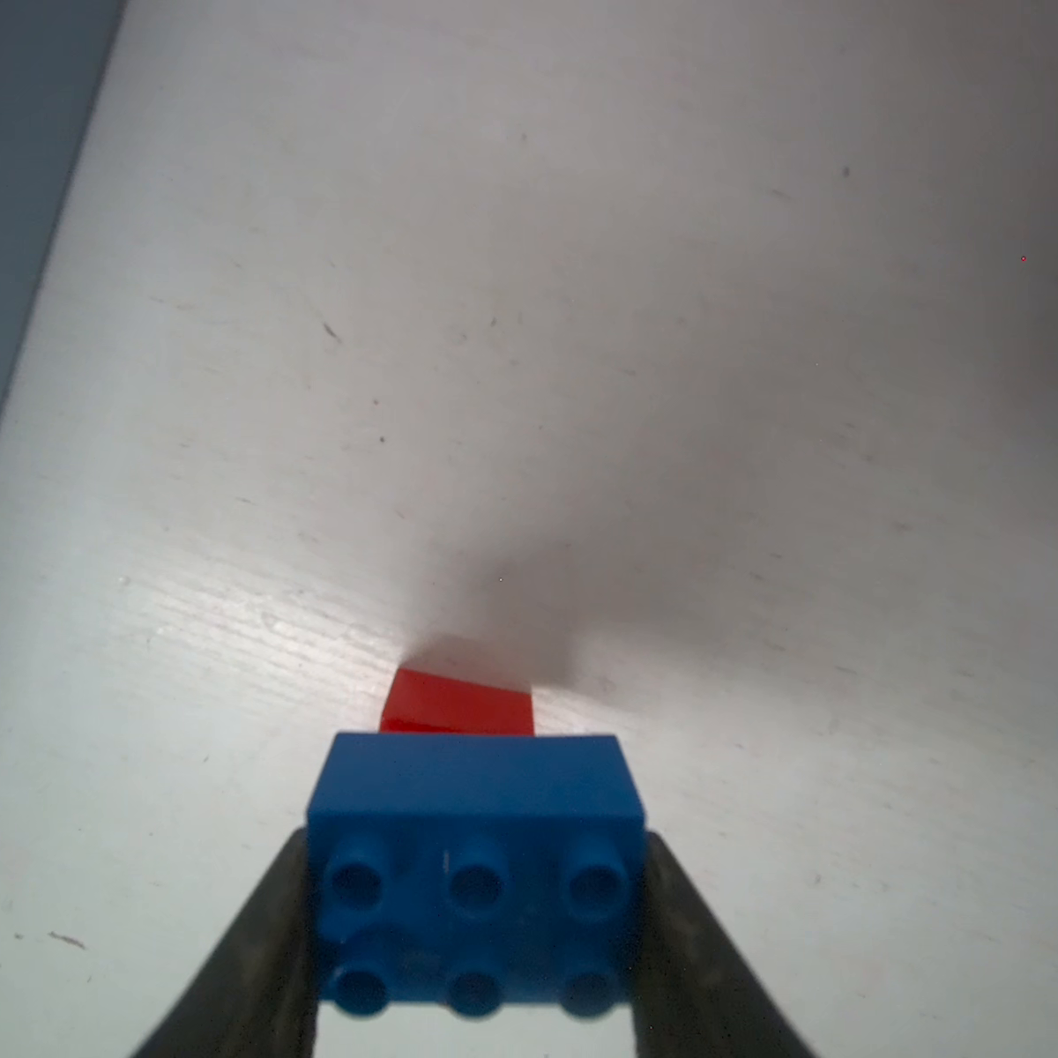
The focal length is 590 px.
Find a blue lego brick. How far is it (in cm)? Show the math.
Position in the image: (475, 839)
Opposite edges: (310, 874), (641, 878)
Apparent size = √((641 − 310)² + (878 − 874)²) = 331 px
Real size ≈ 4.4 cm
Depth = focal length × real size ÷ apparent size = 590 × 4.4 ÷ 331 = 7.8 cm
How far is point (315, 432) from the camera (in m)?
0.122
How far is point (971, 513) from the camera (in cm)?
12.2
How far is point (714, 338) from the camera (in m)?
0.116
